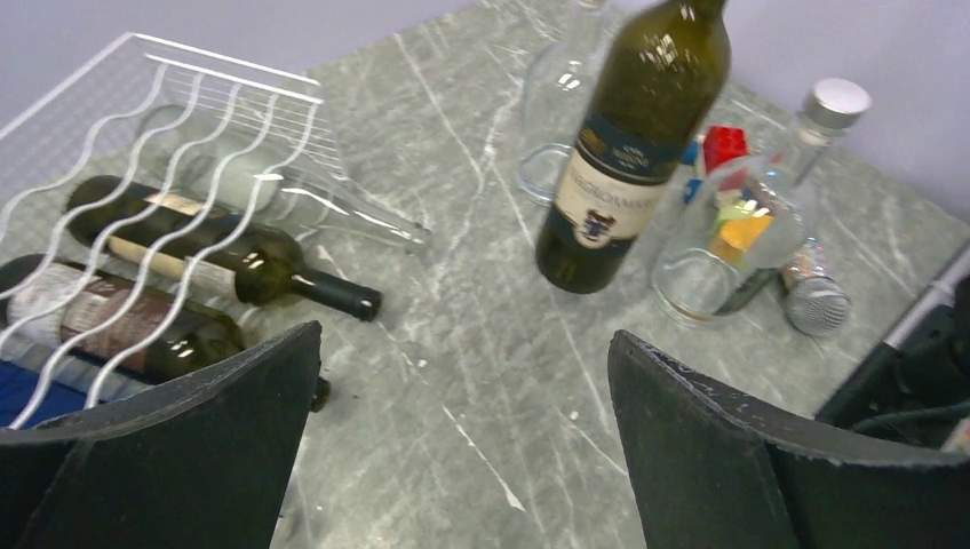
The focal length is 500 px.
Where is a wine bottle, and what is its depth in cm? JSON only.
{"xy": [668, 60], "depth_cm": 27.6}
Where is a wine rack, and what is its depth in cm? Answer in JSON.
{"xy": [76, 137], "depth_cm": 48.6}
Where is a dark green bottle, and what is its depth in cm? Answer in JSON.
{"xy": [200, 340], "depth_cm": 38.8}
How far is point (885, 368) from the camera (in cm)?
45.2
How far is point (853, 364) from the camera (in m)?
0.47
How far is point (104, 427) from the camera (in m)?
0.07
